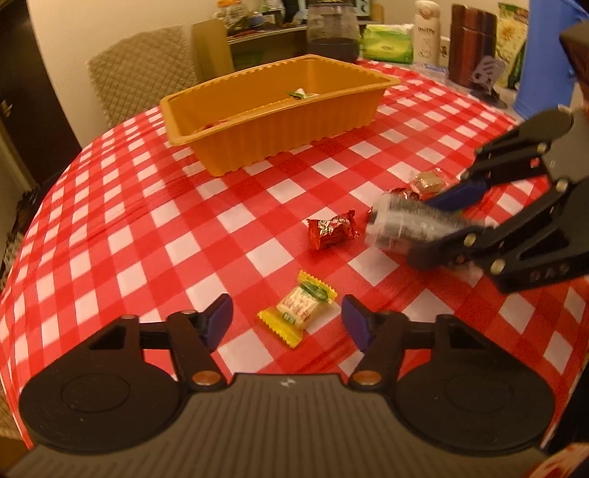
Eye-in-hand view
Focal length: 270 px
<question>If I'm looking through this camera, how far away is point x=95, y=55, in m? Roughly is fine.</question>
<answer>The depth is 0.70 m.</answer>
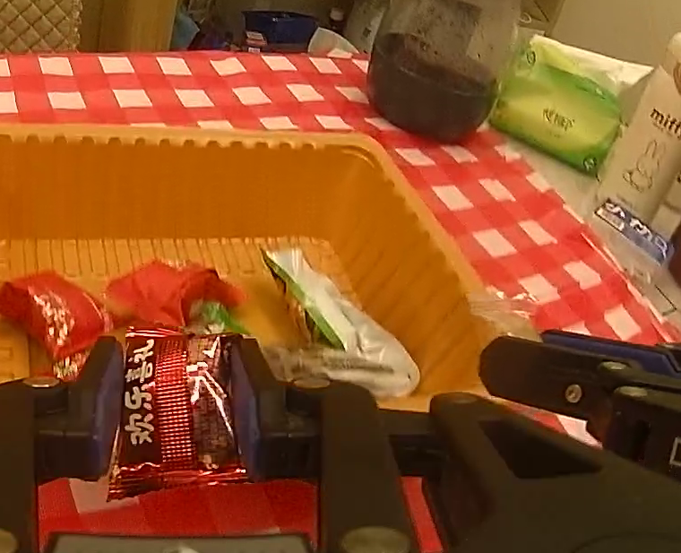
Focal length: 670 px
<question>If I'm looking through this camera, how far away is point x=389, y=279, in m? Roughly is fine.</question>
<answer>The depth is 0.40 m.</answer>
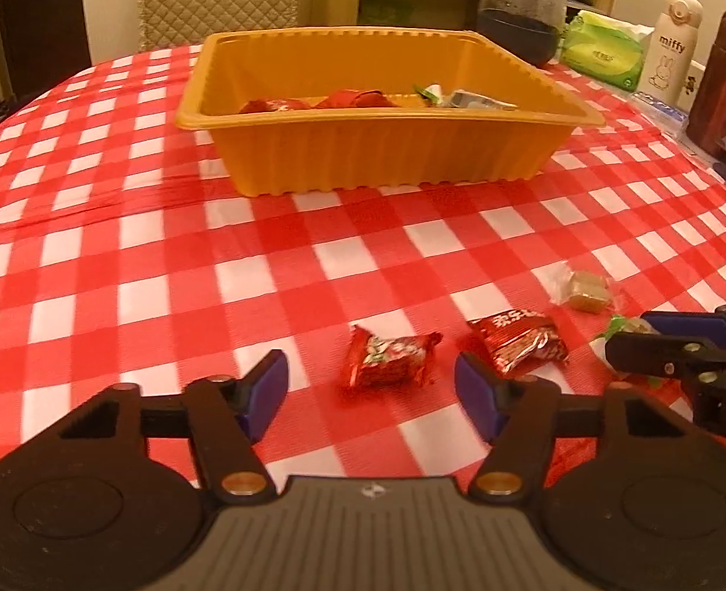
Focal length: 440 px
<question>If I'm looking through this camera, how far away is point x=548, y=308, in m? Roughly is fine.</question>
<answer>The depth is 0.22 m.</answer>
